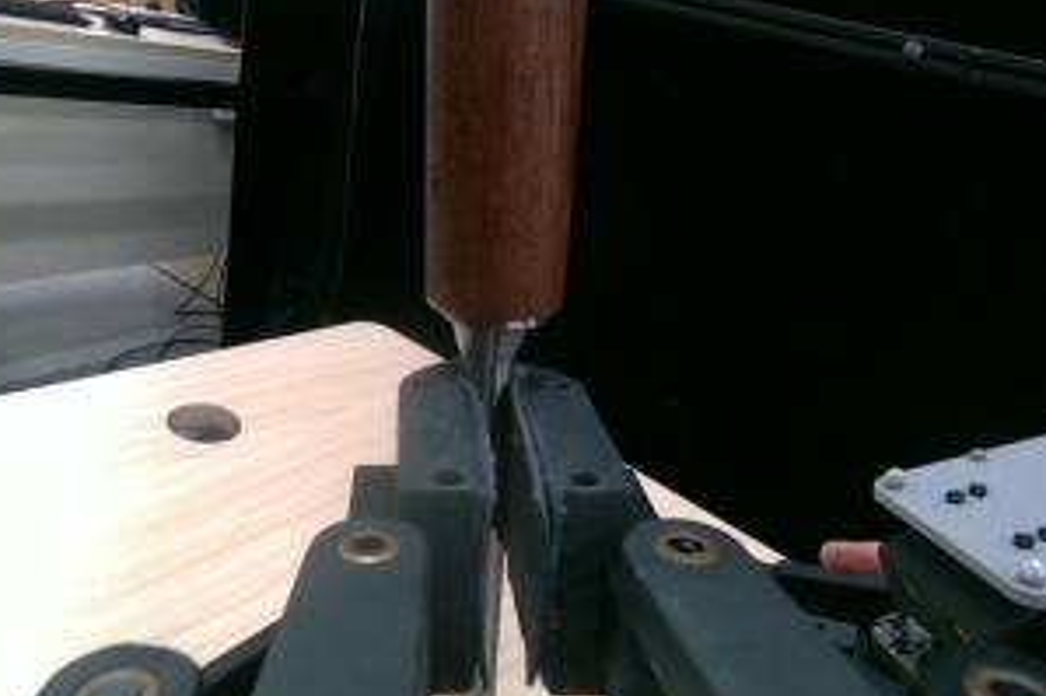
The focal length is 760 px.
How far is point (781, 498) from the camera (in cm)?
120.2
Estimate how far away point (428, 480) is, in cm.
7.8
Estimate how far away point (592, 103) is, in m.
1.229
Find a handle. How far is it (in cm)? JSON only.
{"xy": [505, 131], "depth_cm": 8.8}
